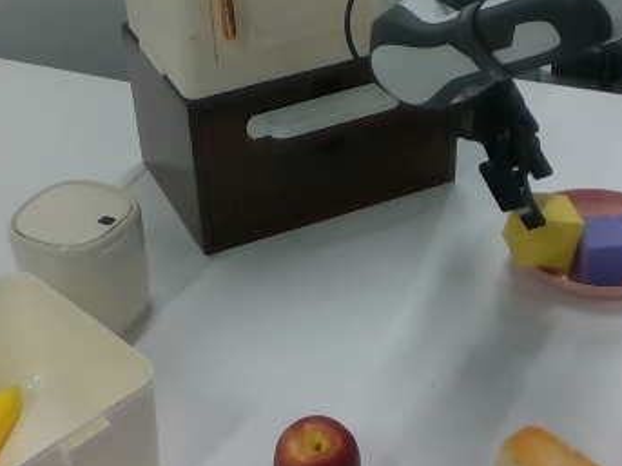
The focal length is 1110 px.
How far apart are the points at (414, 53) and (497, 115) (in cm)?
20.8
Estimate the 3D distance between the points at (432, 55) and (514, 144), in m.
0.254
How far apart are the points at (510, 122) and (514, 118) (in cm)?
0.5
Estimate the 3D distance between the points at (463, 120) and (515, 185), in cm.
8.5
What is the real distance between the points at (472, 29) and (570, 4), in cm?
9.4
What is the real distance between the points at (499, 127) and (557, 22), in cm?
30.5
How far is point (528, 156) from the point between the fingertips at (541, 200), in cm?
5.4
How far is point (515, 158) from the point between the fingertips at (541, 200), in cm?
8.3
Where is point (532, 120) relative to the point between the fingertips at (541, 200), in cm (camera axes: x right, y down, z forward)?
-0.5, -8.8, 1.8
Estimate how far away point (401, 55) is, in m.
0.955
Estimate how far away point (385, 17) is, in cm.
97.6
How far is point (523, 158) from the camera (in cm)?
114.3
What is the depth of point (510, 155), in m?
1.135
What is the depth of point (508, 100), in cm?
111.7
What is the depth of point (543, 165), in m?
1.228
